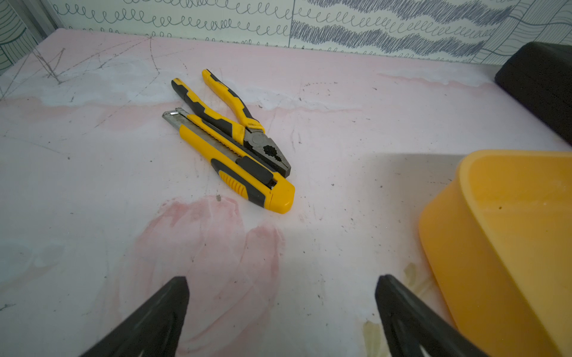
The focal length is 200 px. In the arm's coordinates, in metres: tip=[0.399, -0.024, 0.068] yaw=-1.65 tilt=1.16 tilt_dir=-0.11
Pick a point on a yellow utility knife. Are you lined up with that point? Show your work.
Yellow utility knife: pixel (239, 166)
Going straight down, the gripper lands at: (276, 306)
Gap right in the picture ≈ -0.036 m
Gap up in the picture ≈ 0.093 m
Picture right, in the arm's axes = (cos(yaw), sin(yaw)) = (cos(-1.65), sin(-1.65)) = (-0.079, -0.997)
Picture up, in the arm's axes = (-sin(yaw), cos(yaw)) = (0.997, -0.079)
Move = gap right × picture right + gap up × picture up = -0.036 × (-0.079, -0.997) + 0.093 × (0.997, -0.079) = (0.096, 0.029) m
Target = tip + move = (0.399, -0.024) + (0.096, 0.029) = (0.495, 0.005) m
Length of the move = √(0.096² + 0.029²) = 0.100 m
Lined up (within 0.02 m)? 0.100 ≥ 0.02, so no
